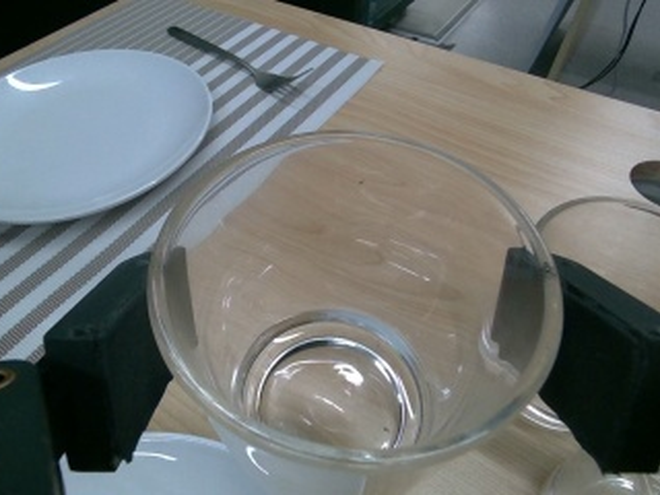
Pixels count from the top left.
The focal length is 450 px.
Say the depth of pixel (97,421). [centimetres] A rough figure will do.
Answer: Pixel (97,421) sits about 6cm away.
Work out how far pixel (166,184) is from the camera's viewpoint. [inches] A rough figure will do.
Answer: About 12in.
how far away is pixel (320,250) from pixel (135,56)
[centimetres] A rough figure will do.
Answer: Roughly 34cm in a straight line.
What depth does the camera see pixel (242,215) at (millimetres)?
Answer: Somewhere near 106mm.
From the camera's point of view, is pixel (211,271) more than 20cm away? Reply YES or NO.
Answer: NO
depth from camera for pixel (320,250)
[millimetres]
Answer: Maybe 128mm.
